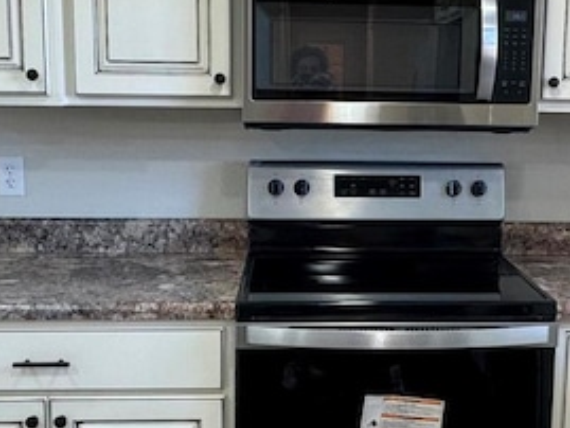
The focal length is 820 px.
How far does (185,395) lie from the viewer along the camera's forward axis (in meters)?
1.90

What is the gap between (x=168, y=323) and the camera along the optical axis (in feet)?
6.18

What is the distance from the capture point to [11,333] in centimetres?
190

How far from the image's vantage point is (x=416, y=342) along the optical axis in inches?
70.6

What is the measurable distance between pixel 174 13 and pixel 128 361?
2.77 ft

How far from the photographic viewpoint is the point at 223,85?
2.08 m

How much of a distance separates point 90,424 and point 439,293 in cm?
85

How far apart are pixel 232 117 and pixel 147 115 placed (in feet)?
0.78

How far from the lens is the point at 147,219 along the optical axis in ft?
7.87

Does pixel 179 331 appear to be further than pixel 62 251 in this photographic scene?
No

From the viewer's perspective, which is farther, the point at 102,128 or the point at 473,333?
the point at 102,128

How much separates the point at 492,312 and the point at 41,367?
3.33 ft

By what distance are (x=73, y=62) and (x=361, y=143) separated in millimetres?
810

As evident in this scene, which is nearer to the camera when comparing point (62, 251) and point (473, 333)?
point (473, 333)

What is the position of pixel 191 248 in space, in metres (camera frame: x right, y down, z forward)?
(-0.26, 0.10, 2.40)

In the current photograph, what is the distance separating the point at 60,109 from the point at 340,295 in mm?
1039

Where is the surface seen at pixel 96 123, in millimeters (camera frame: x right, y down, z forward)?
(-526, -255, 2388)

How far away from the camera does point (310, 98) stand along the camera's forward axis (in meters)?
1.97

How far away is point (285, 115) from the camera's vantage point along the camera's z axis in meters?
1.98

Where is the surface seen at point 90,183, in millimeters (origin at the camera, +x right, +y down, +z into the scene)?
(-547, -88, 2405)

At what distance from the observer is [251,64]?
1956 mm
